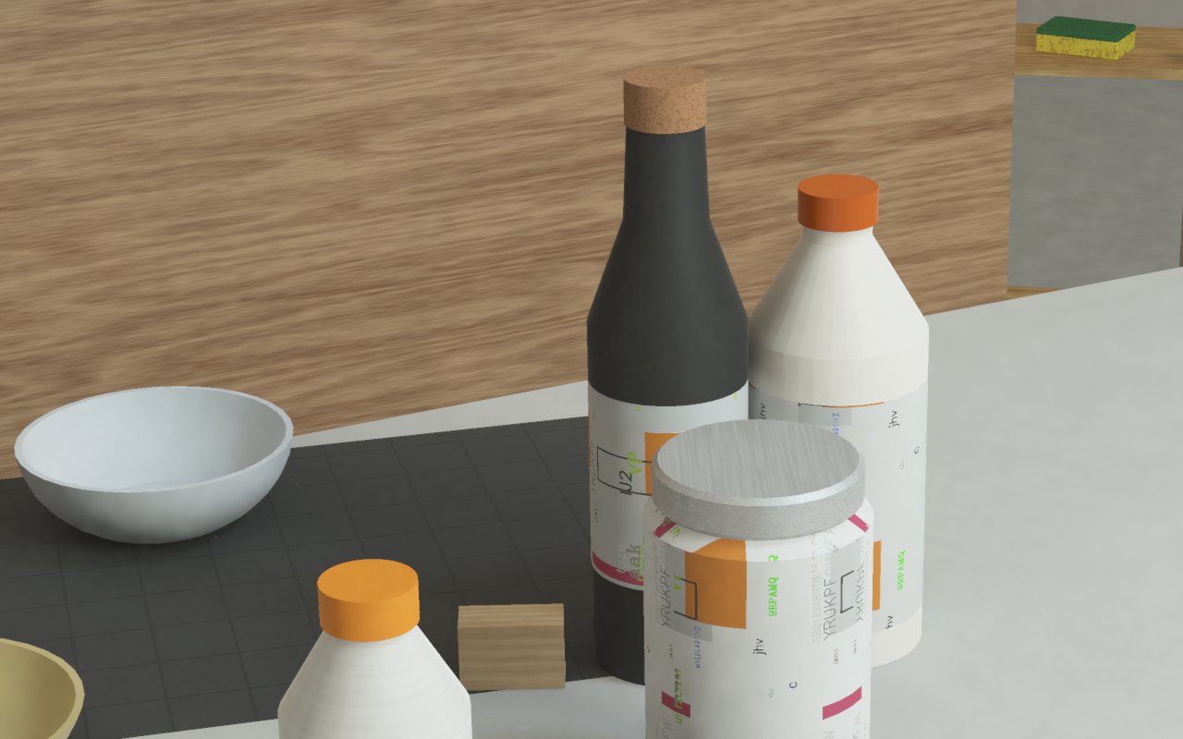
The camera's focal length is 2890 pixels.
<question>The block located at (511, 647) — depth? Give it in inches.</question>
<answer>roughly 42.9 inches</answer>
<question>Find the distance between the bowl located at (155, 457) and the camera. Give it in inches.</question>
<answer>roughly 50.5 inches</answer>
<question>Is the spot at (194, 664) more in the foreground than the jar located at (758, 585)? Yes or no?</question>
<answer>no</answer>
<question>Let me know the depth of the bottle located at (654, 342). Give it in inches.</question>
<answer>roughly 41.1 inches</answer>
